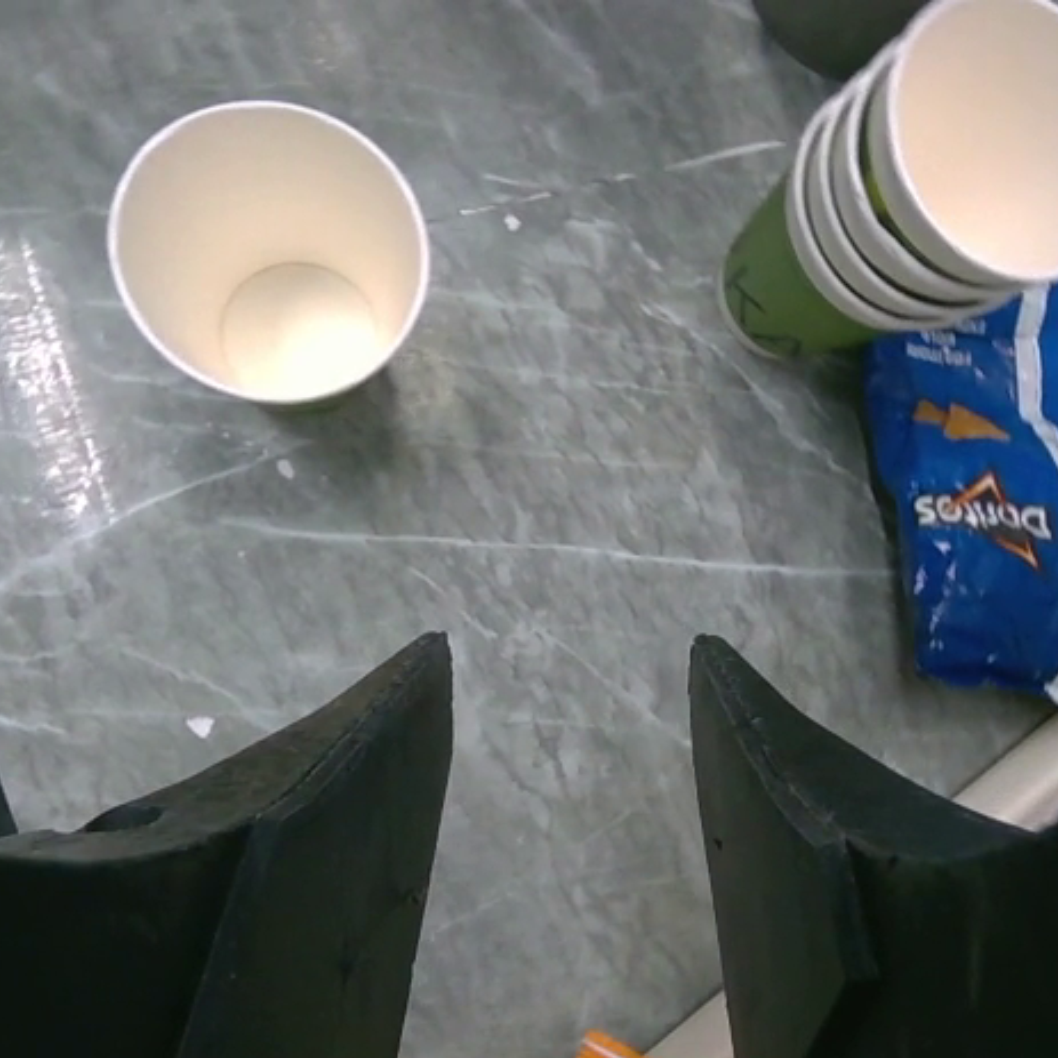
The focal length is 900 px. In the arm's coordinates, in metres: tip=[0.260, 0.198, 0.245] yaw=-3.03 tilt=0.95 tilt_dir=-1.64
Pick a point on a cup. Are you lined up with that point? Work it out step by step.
Cup: pixel (999, 126)
Spot straight below the gripper: (456, 616)
Gap right in the picture ≈ 0.144 m
Gap up in the picture ≈ 0.149 m
Picture right, in the arm's axes = (cos(yaw), sin(yaw)) = (cos(-3.03), sin(-3.03)) = (-0.994, -0.111)
Picture up, in the arm's axes = (-sin(yaw), cos(yaw)) = (0.111, -0.994)
Move = gap right × picture right + gap up × picture up = 0.144 × (-0.994, -0.111) + 0.149 × (0.111, -0.994) = (-0.127, -0.164) m
Target = tip + move = (0.260, 0.198) + (-0.127, -0.164) = (0.133, 0.034) m
Length of the move = √((-0.127)² + (-0.164)²) = 0.207 m
Lined up (within 0.02 m)? 0.207 ≥ 0.02, so no
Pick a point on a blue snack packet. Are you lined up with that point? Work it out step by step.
Blue snack packet: pixel (1024, 421)
Spot straight below the gripper: (456, 616)
Gap right in the picture ≈ 0.254 m
Gap up in the picture ≈ 0.089 m
Picture right, in the arm's axes = (cos(yaw), sin(yaw)) = (cos(-3.03), sin(-3.03)) = (-0.994, -0.111)
Picture up, in the arm's axes = (-sin(yaw), cos(yaw)) = (0.111, -0.994)
Move = gap right × picture right + gap up × picture up = 0.254 × (-0.994, -0.111) + 0.089 × (0.111, -0.994) = (-0.243, -0.117) m
Target = tip + move = (0.260, 0.198) + (-0.243, -0.117) = (0.017, 0.081) m
Length of the move = √((-0.243)² + (-0.117)²) = 0.270 m
Lined up (within 0.02 m)? 0.270 ≥ 0.02, so no
